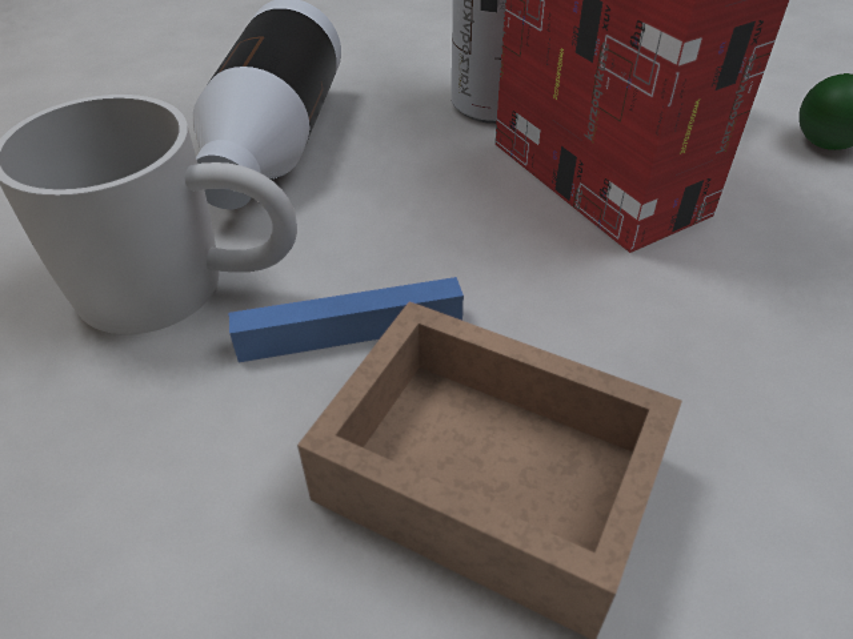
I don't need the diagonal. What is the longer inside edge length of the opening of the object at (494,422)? roughly 8.5 centimetres
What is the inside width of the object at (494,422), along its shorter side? roughly 5.5 centimetres
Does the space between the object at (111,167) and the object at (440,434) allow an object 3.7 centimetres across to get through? yes
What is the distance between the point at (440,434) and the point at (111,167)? roughly 19.0 centimetres
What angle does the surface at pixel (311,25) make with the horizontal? roughly 39 deg
